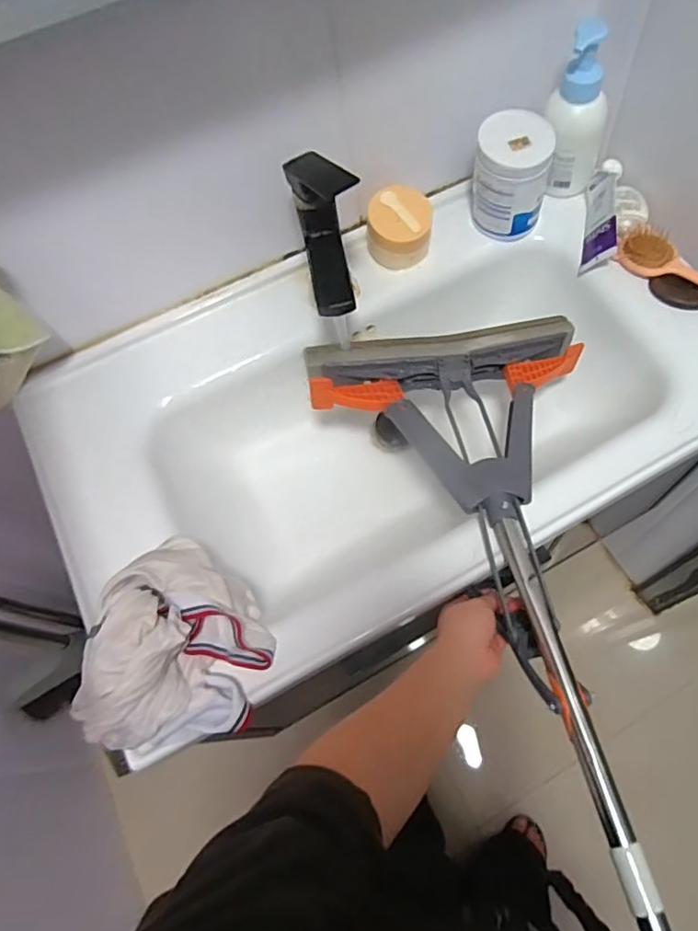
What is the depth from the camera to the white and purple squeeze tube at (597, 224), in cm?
73.9
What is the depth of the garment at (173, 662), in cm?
51.4
